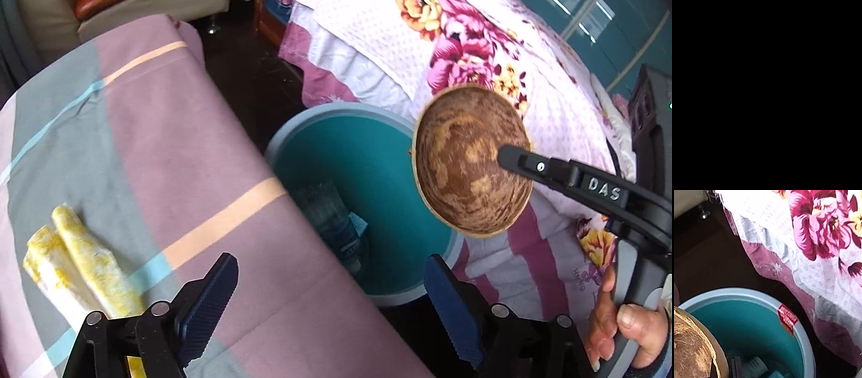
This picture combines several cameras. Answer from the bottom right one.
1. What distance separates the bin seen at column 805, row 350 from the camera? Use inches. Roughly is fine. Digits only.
9
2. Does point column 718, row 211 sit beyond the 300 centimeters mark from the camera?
no
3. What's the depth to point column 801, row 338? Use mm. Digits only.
240
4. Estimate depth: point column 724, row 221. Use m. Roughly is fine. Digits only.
1.19
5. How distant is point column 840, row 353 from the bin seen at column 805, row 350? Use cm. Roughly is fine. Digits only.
25
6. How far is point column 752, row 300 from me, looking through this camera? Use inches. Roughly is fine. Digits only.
12
